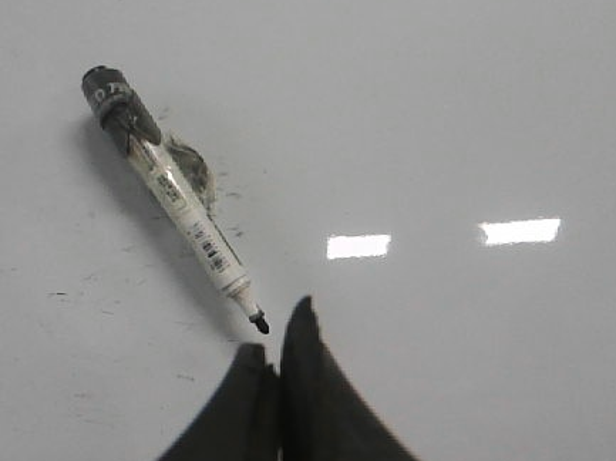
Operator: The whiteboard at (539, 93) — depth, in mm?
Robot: about 343 millimeters
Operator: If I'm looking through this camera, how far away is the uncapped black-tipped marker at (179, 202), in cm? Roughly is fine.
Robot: about 30 centimeters
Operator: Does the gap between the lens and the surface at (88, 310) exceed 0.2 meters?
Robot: yes
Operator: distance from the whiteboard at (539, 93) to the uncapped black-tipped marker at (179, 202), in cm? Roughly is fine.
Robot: about 18 centimeters
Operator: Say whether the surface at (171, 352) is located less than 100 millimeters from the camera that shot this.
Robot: no
